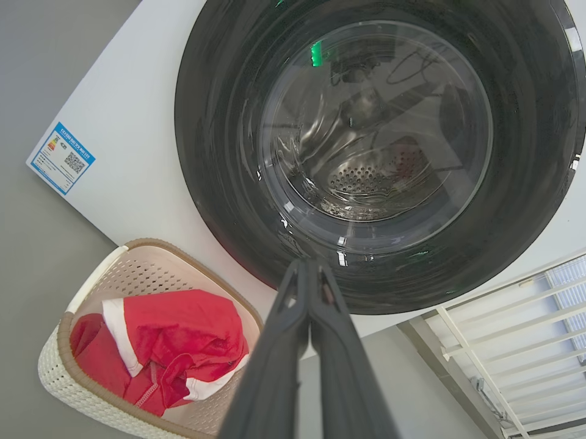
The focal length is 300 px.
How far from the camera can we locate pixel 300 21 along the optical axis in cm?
30.3

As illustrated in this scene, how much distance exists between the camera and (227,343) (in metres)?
0.45

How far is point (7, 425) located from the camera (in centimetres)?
32.6

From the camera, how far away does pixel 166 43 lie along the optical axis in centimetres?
34.4

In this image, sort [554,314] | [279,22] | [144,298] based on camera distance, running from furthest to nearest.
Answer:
[554,314] → [144,298] → [279,22]

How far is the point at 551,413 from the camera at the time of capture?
1.53m

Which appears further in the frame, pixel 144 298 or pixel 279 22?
pixel 144 298

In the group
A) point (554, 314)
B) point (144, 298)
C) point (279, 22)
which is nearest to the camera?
point (279, 22)

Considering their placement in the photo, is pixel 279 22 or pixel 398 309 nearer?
pixel 279 22

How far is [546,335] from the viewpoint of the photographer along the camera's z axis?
4.289ft

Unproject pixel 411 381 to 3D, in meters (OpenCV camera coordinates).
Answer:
(0.520, 0.719, 1.273)

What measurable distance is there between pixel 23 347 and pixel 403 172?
0.53 metres

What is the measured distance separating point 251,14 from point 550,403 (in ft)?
7.51

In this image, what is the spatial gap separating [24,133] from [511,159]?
722 mm

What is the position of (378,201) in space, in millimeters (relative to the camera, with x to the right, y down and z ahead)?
(125, -26, 422)

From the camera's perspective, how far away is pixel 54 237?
0.47 m

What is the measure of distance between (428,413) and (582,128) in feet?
4.60

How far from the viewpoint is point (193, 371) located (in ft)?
1.30

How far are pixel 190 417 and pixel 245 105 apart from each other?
44.4 cm

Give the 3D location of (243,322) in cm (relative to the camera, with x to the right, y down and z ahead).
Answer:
(-8.4, 17.8, 52.1)

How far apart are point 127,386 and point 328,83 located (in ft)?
1.43

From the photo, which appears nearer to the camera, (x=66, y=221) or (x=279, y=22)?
(x=279, y=22)

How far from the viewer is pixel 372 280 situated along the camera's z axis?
0.43 metres
